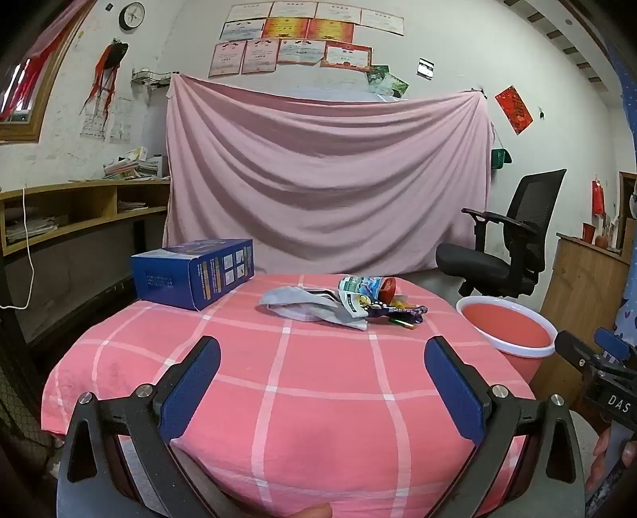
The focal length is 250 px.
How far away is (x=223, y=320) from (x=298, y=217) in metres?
0.95

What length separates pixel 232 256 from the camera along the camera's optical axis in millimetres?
382

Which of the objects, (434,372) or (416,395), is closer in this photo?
(434,372)

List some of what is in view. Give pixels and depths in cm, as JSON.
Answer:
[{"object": "blue box", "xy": [195, 275], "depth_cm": 29.3}, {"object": "pink checked table", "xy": [279, 382], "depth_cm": 20.4}, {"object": "pink sheet", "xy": [326, 179], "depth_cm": 113.9}]

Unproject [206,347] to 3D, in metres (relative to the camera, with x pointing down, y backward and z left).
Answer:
(0.034, -0.095, 0.049)

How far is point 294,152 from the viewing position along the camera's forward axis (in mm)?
1117

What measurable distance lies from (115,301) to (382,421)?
4.641 ft

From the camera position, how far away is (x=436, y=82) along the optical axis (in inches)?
40.42

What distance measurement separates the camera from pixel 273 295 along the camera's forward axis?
1.074 ft

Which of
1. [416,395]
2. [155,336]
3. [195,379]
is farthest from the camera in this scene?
[155,336]

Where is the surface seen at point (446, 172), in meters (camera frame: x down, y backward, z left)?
(-0.530, -1.146, -0.701)

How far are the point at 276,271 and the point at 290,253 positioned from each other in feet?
0.39

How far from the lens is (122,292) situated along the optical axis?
104.7 centimetres

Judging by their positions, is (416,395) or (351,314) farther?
(351,314)

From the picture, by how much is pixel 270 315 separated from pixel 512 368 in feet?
1.12

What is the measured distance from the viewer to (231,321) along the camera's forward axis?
0.958ft

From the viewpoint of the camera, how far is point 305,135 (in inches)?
42.51

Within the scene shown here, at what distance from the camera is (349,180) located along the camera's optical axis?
3.752 ft
